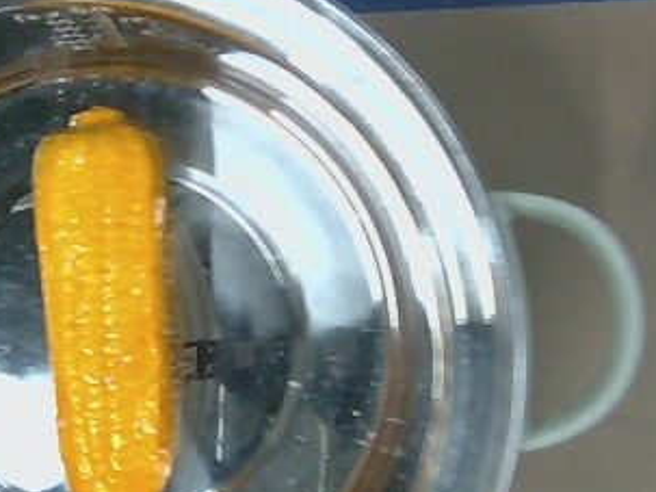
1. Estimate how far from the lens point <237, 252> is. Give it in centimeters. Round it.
36
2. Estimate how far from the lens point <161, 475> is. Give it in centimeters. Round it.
30
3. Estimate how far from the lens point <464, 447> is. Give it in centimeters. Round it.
26
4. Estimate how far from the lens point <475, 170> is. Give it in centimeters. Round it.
26
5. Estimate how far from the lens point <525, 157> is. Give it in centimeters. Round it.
39
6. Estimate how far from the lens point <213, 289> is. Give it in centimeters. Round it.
36
